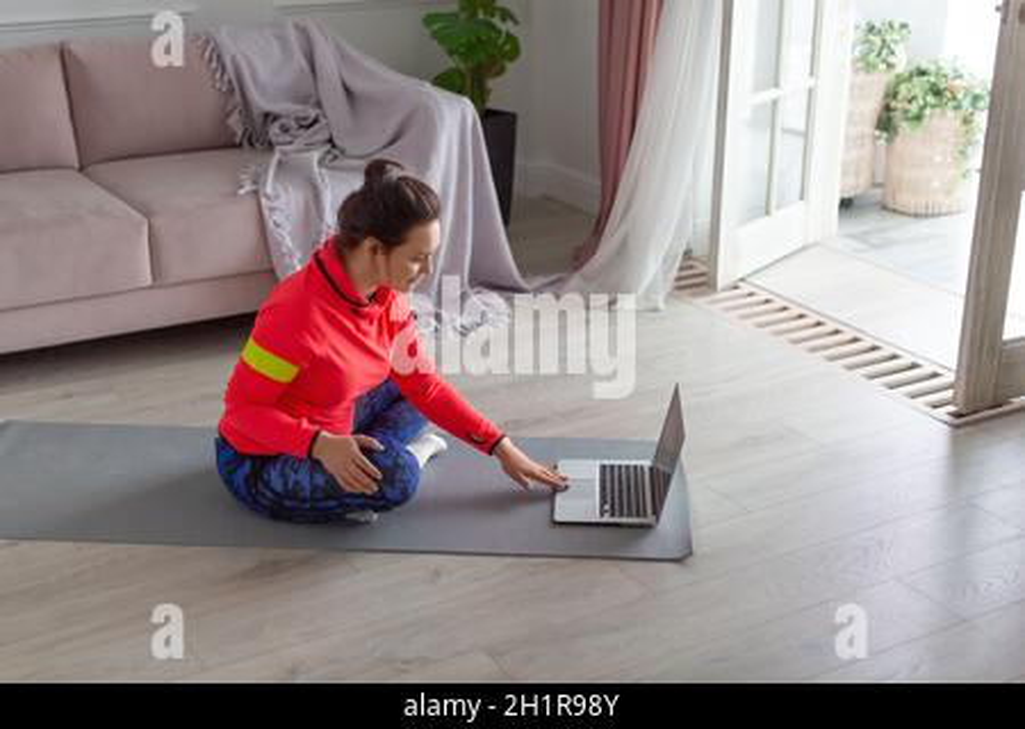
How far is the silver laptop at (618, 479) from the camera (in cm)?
285.2
